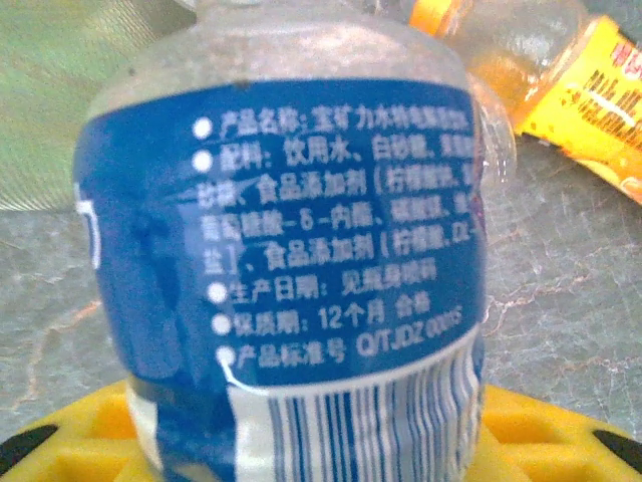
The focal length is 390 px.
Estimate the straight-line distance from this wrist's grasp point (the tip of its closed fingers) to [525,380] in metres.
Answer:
0.185

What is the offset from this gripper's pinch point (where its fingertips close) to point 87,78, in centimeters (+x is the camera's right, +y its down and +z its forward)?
(-10.3, -10.4, 7.5)

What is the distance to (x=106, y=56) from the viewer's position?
0.170 metres

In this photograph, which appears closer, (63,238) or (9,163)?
(9,163)

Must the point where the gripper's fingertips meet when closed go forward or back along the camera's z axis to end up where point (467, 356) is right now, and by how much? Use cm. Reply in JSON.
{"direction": "back", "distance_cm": 3.0}

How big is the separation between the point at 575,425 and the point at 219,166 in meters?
0.070

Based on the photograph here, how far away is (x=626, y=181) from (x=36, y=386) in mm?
371

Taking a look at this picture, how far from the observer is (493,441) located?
0.060 m

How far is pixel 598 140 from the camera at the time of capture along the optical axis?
18.7 centimetres

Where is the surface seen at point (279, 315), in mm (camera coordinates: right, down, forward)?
(-6, 10, 50)

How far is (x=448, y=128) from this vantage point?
0.062 metres

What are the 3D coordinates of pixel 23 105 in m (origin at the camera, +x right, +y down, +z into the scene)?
(-0.118, -0.051, 0.152)

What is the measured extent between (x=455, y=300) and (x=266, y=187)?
3.4cm

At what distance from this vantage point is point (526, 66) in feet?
0.614

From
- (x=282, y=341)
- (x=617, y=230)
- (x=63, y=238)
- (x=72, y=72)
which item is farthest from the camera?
(x=63, y=238)

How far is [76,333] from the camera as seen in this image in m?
0.257

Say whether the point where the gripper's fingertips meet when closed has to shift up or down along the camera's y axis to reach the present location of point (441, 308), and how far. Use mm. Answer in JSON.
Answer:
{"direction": "up", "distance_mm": 25}

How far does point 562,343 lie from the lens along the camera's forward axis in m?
0.227

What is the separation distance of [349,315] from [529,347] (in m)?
0.219

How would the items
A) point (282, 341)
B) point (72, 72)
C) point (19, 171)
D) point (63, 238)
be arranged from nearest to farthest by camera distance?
point (282, 341)
point (72, 72)
point (19, 171)
point (63, 238)

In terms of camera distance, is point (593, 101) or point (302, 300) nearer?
point (302, 300)

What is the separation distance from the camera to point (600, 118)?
0.593 feet

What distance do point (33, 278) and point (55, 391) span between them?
76mm

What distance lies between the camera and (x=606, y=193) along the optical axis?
229 mm

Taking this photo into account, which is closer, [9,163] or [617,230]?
[9,163]

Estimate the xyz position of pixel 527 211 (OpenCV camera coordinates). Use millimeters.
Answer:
(121, -16, 233)

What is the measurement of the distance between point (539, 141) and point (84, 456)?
0.258m
